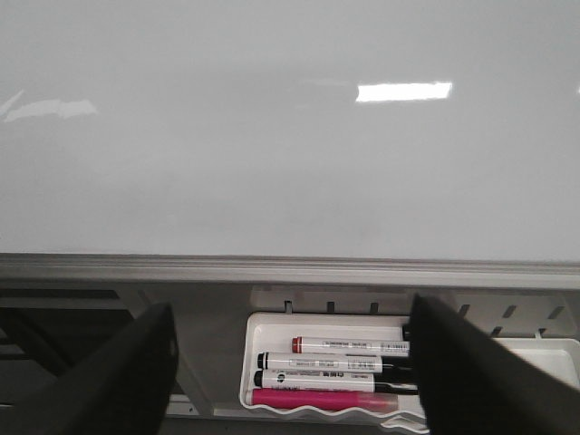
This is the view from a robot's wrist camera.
Q: In the actual world, the surface at x=217, y=337 is how far from the surface at x=122, y=26?
Options: 61.9 centimeters | 31.3 centimeters | 15.8 centimeters
A: 31.3 centimeters
Q: In the actual world, the surface at x=510, y=103 is how far from the surface at x=443, y=146?
Options: 8.7 centimeters | 4.2 centimeters
A: 4.2 centimeters
Q: In the actual world, the surface at x=304, y=384 is how far from the surface at x=487, y=227?
Options: 20.8 centimeters | 37.0 centimeters
A: 20.8 centimeters
Q: Camera-to-surface at x=122, y=26 range?
Options: 15.7 centimeters | 26.3 centimeters
A: 26.3 centimeters
Q: How far into the scene is the surface at x=487, y=227, counting from the camera?
Options: 9.2 centimeters | 16.0 centimeters | 48.6 centimeters | 27.9 centimeters
A: 27.9 centimeters
Q: What depth would a depth sensor at the camera report for the surface at x=304, y=384?
Options: 25.8 centimeters | 38.5 centimeters | 17.3 centimeters | 57.3 centimeters
A: 38.5 centimeters
Q: Estimate how far from the lens the surface at x=414, y=178 is.
Options: 75.9 centimeters | 45.6 centimeters | 27.4 centimeters | 126.5 centimeters
A: 27.4 centimeters
